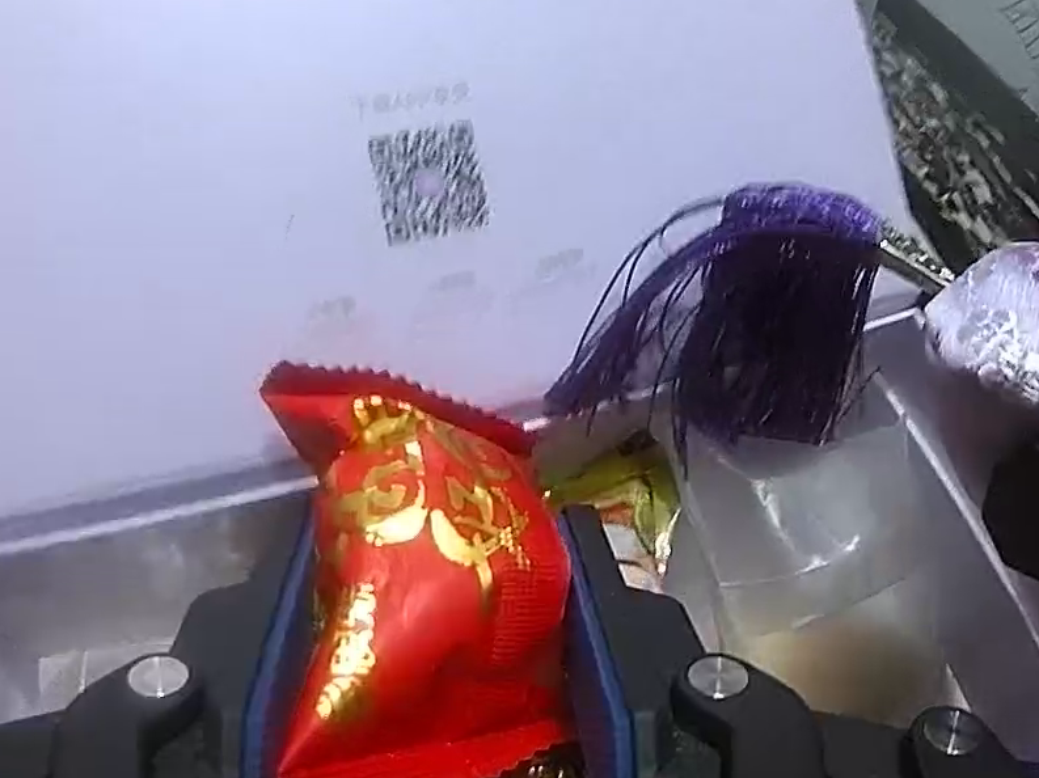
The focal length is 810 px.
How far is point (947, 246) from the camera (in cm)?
26.4
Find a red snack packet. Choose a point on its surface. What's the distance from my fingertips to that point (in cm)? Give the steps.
Where the fingertips would meet: at (427, 526), depth: about 13.1 cm
Red snack packet: at (443, 574), depth: about 9.6 cm
Ahead = object depth - fingertip depth = 9.6 - 13.1 = -3.5 cm
Right of the fingertips: about 0.2 cm
Down from the fingertips: about -0.3 cm
Straight-line distance = sqrt(ahead^2 + right^2 + down^2) = sqrt((-3.5)^2 + 0.2^2 + (-0.3)^2) = 3.5 cm
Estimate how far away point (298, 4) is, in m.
0.135
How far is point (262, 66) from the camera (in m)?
0.133
